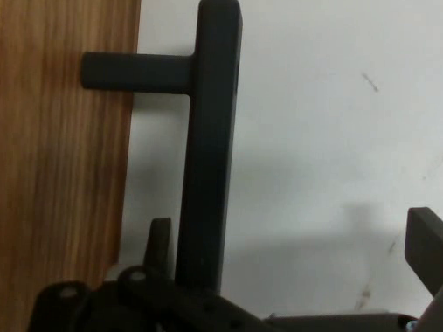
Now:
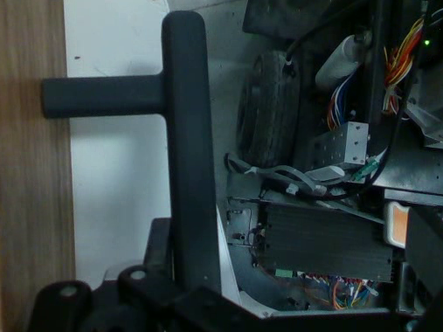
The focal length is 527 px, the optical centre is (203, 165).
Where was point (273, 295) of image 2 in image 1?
out of view
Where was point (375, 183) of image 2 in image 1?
out of view
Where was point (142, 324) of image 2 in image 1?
moved
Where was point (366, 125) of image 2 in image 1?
out of view
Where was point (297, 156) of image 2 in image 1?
out of view
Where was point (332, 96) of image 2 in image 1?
out of view
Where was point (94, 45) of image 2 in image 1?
out of view
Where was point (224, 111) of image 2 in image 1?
out of view
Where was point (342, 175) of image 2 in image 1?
out of view
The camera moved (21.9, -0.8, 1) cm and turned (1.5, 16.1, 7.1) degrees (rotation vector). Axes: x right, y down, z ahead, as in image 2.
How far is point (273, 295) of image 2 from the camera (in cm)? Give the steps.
In image 1: out of view, so can't triangulate
Estimated depth ≈ 66.1 cm
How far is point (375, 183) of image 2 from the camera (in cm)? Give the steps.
In image 1: out of view, so can't triangulate
Estimated depth ≈ 59.8 cm
